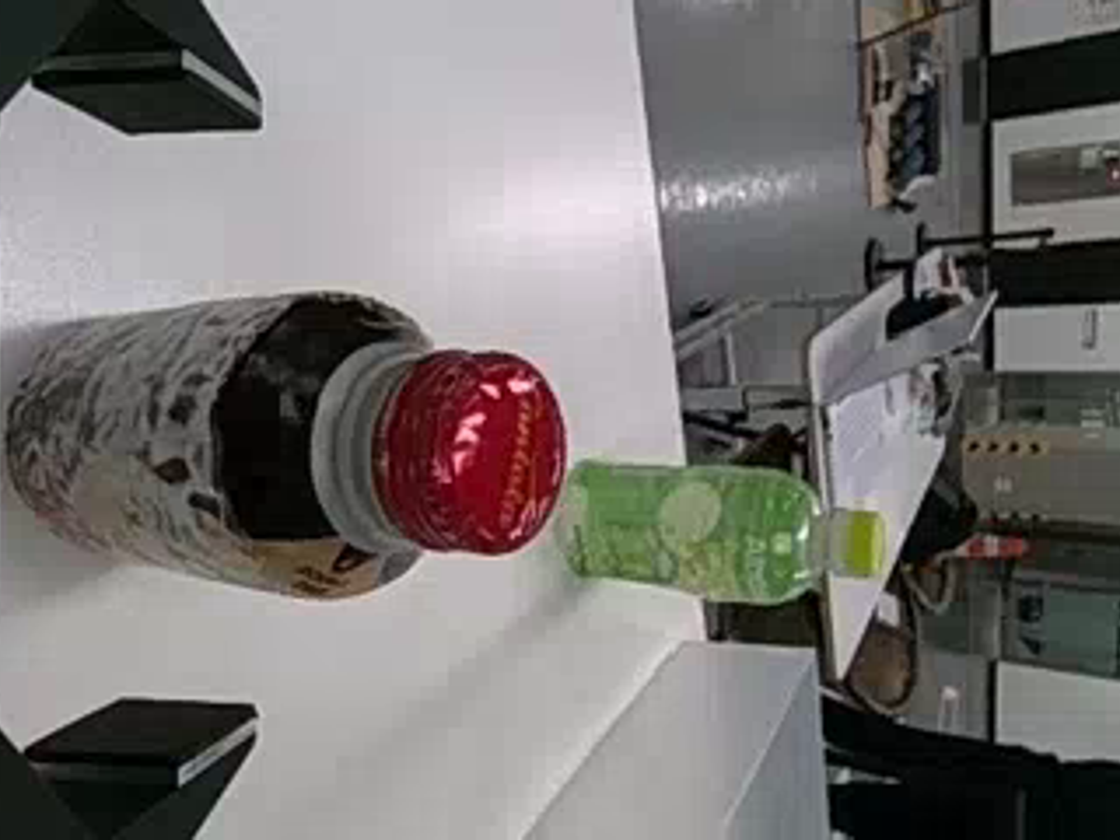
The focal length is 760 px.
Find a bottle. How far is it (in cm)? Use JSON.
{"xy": [257, 446], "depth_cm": 13.3}
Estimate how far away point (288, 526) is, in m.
0.136
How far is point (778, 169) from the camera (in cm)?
319.9
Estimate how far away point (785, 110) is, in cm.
326.3
